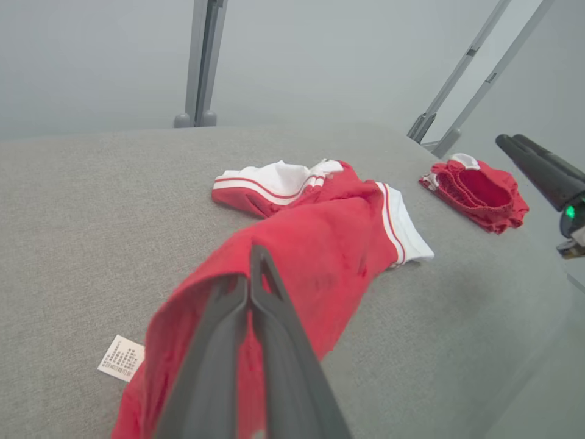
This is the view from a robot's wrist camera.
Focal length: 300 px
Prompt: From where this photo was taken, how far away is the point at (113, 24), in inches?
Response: 20.2 in

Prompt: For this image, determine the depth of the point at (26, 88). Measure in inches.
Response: 19.3 in

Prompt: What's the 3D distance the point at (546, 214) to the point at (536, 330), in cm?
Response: 87.0 cm

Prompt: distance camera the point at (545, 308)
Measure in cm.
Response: 41.3 cm

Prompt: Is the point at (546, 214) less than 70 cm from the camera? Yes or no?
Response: No

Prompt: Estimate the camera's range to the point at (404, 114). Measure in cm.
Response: 125.0 cm

